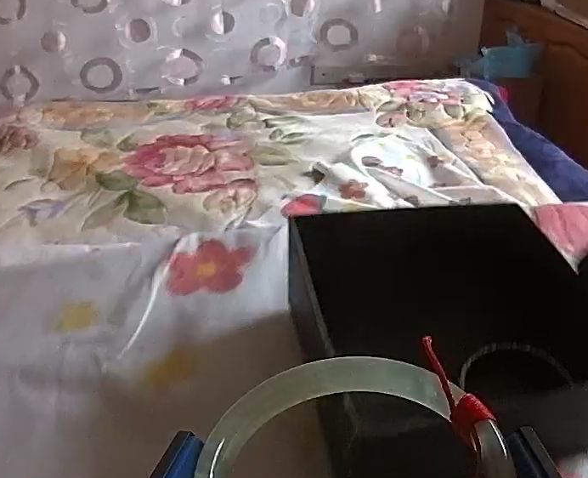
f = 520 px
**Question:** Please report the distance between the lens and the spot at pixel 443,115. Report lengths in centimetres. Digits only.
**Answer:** 121

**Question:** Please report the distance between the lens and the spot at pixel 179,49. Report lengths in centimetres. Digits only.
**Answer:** 188

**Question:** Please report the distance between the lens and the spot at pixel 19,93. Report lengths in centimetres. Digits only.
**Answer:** 178

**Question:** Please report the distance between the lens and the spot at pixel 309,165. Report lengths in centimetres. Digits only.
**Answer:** 101

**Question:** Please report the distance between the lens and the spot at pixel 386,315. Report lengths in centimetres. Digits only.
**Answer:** 27

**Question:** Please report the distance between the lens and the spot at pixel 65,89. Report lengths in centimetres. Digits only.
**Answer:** 183

